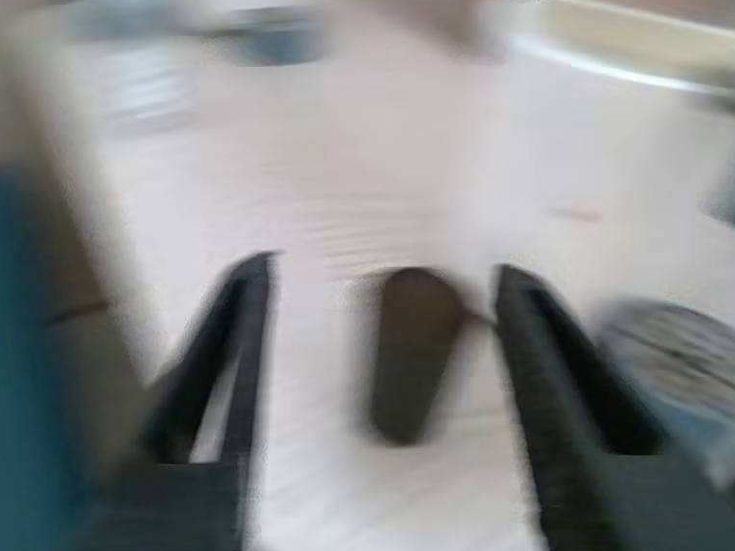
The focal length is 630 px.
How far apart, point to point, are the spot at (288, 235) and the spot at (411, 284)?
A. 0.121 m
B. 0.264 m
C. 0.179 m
B.

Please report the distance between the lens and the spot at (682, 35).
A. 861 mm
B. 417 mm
B.

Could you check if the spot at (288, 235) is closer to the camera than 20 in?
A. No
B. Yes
A.

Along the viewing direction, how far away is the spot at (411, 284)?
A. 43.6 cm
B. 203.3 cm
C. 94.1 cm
A.

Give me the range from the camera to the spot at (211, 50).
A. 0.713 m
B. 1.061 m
B.

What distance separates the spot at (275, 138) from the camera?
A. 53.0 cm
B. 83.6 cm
B.

